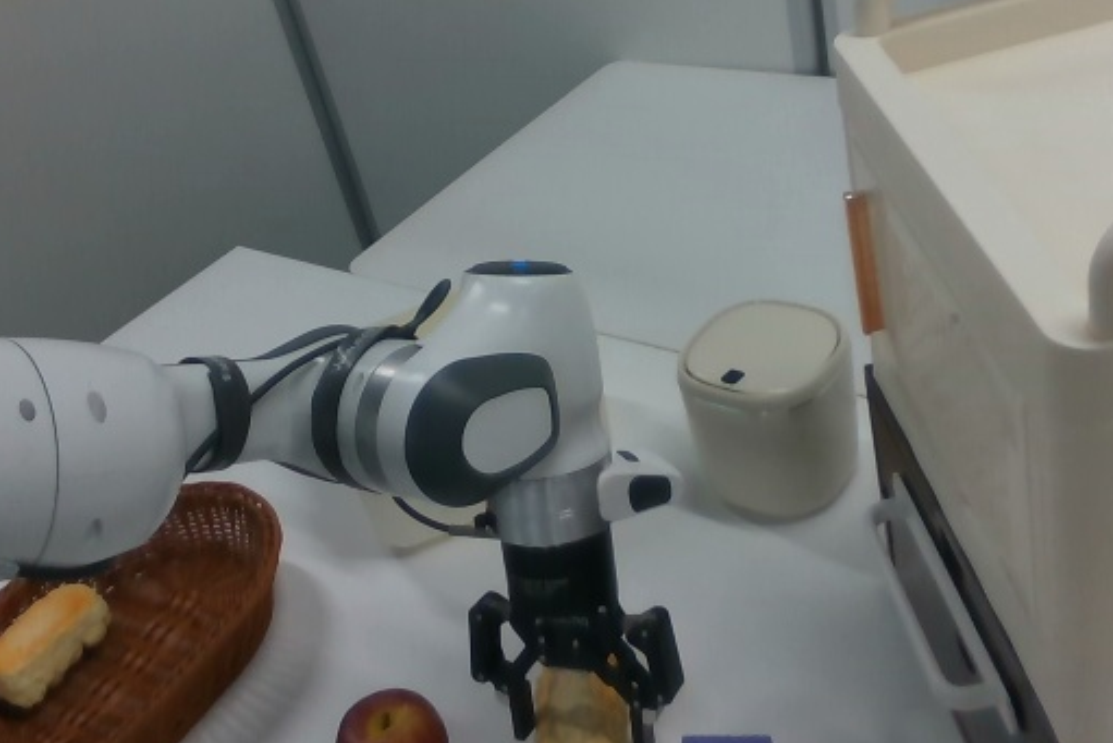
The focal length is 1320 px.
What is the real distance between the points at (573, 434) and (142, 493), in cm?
30.5
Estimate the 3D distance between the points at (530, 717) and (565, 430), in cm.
24.7
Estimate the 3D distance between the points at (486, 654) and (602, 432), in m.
0.192
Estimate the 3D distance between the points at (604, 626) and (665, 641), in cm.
4.2
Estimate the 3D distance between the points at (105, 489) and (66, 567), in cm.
4.5
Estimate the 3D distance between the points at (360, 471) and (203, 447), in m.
0.091
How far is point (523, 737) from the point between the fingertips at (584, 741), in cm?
4.4
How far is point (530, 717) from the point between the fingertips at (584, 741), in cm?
4.4
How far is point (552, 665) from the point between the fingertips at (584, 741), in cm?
6.7
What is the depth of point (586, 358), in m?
0.830
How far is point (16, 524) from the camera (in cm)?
56.0
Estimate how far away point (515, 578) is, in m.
0.868
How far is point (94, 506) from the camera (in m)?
0.579
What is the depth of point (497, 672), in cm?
93.1
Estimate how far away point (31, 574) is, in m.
0.588
